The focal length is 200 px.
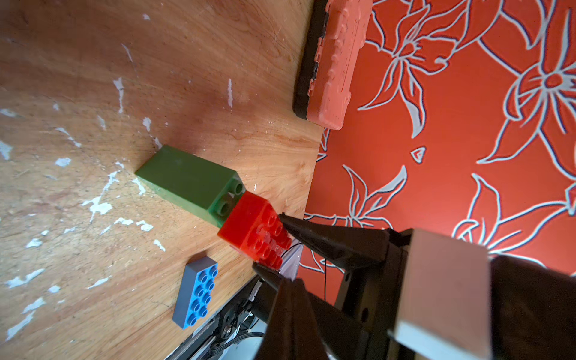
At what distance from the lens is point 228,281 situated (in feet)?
1.023

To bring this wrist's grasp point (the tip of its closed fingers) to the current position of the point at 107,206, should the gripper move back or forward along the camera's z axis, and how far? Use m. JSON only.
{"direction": "forward", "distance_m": 0.046}

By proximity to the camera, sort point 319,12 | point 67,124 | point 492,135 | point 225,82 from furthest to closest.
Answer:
point 492,135
point 319,12
point 225,82
point 67,124

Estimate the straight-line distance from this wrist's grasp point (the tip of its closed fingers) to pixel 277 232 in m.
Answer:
0.056

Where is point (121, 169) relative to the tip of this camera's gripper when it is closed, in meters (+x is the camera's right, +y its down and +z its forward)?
(-0.121, -0.054, 0.048)

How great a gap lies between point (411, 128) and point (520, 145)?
8.90 inches

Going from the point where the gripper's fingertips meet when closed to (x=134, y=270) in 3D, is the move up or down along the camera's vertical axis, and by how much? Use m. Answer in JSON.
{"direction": "down", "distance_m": 0.026}

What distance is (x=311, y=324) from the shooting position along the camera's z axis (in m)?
0.067

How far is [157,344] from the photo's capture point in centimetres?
21.6

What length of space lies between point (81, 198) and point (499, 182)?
0.724m

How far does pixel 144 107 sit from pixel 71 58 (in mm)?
41

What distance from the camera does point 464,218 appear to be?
1.691 feet

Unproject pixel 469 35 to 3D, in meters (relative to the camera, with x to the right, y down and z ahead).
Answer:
(0.425, -0.310, 0.480)

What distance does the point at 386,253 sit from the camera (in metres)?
0.146

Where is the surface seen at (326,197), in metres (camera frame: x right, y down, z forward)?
(0.115, 0.070, 0.650)

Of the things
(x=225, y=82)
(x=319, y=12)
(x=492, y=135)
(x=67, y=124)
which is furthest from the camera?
(x=492, y=135)

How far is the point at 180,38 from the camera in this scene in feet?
0.511

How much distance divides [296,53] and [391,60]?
0.364 meters

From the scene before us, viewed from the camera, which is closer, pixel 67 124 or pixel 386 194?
pixel 67 124

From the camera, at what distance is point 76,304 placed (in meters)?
0.140

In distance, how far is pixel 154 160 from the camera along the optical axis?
15.7 centimetres

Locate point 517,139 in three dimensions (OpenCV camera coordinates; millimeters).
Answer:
(520, -75, 463)

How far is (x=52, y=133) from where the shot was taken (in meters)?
0.109

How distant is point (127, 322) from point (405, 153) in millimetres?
617

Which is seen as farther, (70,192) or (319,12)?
(319,12)

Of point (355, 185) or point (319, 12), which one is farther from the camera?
point (355, 185)

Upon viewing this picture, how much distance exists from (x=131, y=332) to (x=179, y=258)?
0.066 m
